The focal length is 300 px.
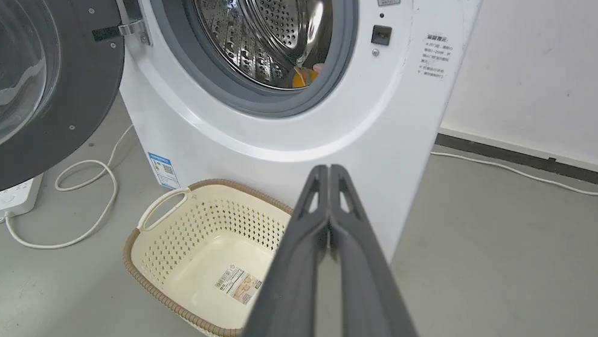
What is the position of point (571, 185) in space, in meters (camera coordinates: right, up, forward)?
(0.798, -0.051, 0.795)

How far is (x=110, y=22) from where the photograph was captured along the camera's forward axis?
469 mm

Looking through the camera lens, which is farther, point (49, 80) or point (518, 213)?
point (518, 213)

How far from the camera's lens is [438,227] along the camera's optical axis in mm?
721

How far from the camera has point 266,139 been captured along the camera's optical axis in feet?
1.79

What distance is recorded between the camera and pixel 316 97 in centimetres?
44.6

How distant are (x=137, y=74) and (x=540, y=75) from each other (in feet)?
3.12

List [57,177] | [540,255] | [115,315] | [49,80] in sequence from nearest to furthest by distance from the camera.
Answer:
[49,80], [115,315], [540,255], [57,177]

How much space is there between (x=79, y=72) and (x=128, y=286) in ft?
1.37

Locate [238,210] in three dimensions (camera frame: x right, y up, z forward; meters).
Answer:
(-0.130, -0.091, 0.660)

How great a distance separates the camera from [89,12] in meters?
0.45

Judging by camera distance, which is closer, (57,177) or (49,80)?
(49,80)

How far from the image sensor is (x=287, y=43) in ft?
2.68

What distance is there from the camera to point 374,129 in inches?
16.25

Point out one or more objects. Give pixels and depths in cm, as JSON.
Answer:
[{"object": "cream perforated basket", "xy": [160, 262], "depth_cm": 59.7}, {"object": "white power strip", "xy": [12, 198], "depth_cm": 77.9}, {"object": "washing machine", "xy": [299, 123], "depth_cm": 49.0}, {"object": "door", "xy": [15, 62], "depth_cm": 40.9}]

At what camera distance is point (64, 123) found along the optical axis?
1.638 ft

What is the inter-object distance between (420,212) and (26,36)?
2.705 feet

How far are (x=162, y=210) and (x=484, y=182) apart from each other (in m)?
0.90
